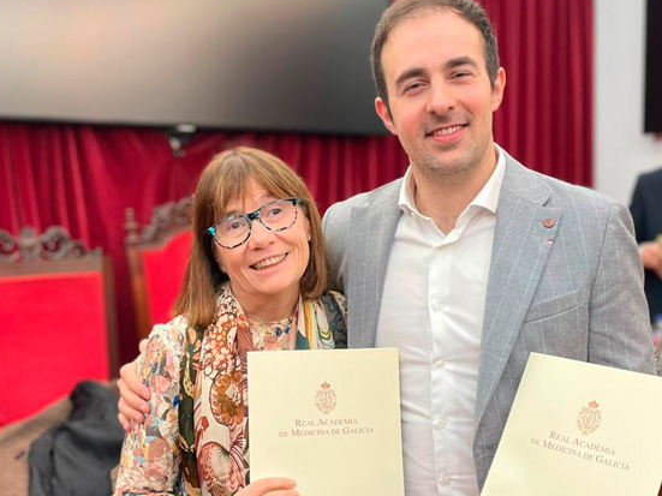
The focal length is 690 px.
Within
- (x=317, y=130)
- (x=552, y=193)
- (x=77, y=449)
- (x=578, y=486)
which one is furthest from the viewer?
(x=317, y=130)

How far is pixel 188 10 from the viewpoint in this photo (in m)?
3.50

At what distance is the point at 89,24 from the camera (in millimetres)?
3231

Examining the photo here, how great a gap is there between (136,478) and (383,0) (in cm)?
350

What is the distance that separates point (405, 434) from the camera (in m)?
1.33

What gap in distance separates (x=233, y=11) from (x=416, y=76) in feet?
8.56

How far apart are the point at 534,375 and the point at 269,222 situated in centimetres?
55

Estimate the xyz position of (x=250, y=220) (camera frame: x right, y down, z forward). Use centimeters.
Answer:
(-15, -5, 129)

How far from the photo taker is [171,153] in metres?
3.68

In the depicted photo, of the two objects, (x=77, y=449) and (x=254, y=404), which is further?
(x=77, y=449)

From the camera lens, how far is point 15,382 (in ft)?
9.10

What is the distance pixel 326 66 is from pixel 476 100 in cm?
279

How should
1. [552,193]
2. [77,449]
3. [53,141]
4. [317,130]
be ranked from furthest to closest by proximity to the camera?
[317,130] > [53,141] > [77,449] > [552,193]

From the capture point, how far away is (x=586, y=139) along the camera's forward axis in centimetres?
516

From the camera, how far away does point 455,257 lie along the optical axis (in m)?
1.34

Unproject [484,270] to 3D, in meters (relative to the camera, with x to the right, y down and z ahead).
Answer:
(0.30, 0.04, 1.31)

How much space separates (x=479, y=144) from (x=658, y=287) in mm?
2532

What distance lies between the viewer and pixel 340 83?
13.1ft

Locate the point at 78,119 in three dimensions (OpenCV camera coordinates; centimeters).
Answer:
(-117, -60, 324)

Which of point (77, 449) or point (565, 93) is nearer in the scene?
point (77, 449)

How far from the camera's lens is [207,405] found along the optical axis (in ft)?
4.14

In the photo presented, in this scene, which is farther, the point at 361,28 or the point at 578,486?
the point at 361,28

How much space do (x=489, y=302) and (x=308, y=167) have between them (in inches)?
118
